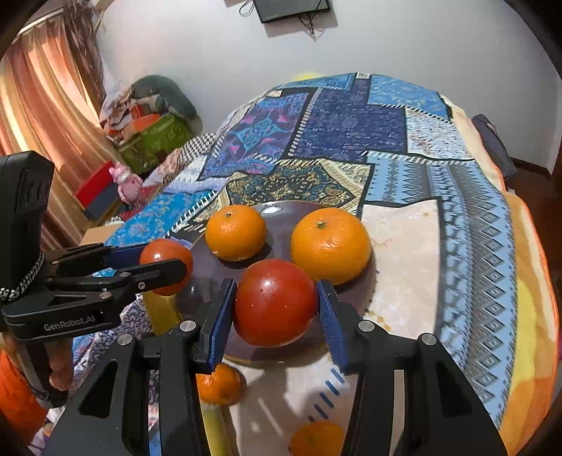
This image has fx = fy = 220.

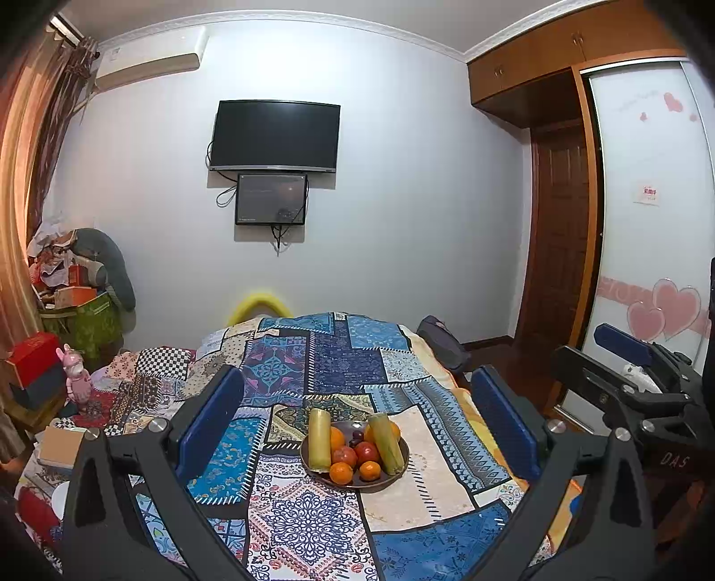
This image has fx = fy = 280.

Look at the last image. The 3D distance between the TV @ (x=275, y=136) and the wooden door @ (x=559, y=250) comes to 216.3 cm.
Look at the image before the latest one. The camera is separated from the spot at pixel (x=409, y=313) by 13.6 cm.
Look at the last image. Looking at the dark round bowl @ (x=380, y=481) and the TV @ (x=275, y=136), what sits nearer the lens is the dark round bowl.
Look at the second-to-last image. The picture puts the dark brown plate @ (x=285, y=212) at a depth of 25.8 cm.
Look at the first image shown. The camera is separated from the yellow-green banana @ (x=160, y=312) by 17.4 cm.
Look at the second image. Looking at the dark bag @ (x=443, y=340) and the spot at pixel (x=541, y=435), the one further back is the dark bag @ (x=443, y=340).
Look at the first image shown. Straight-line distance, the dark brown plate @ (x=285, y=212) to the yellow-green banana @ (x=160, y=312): 17.7 cm.
